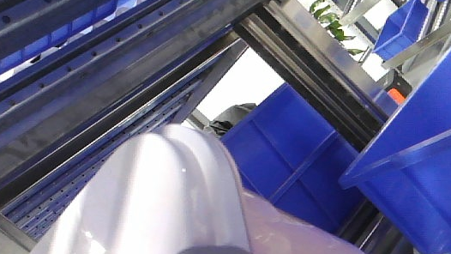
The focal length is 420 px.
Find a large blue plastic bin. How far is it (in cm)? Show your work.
Location: (291, 155)
Edge pixels: (247, 115), (347, 216)
Apparent span = sqrt((347 - 247)**2 + (216 - 115)**2) = 142 px
Physical span ~ 30.8 cm
Depth = focal length * physical span / apparent span = 420 * 30.8 / 142 = 91.1 cm
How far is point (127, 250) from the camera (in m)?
0.132
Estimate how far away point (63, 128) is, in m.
0.517
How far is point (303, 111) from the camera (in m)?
0.965
